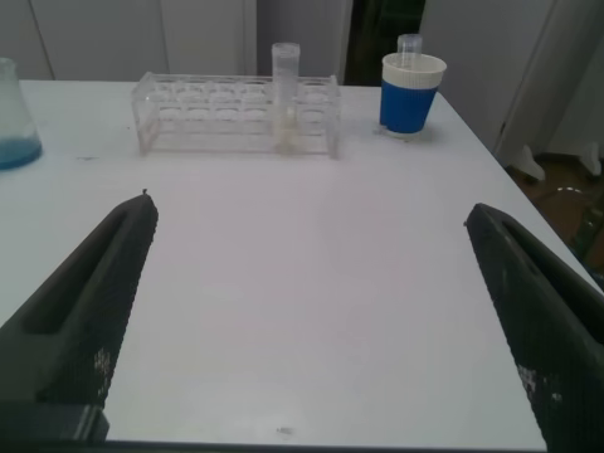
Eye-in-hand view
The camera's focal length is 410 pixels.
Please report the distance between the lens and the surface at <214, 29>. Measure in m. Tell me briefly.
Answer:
Estimated at 1.124 m.
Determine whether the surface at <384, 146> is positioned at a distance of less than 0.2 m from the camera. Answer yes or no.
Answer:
no
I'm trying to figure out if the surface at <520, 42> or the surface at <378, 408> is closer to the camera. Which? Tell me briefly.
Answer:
That would be the surface at <378, 408>.
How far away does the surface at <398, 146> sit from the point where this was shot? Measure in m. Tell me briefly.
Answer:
The camera is 0.530 m from the surface at <398, 146>.
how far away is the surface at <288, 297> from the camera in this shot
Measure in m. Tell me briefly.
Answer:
That's 0.323 m.
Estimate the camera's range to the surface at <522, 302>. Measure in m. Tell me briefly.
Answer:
I'd estimate 0.096 m.
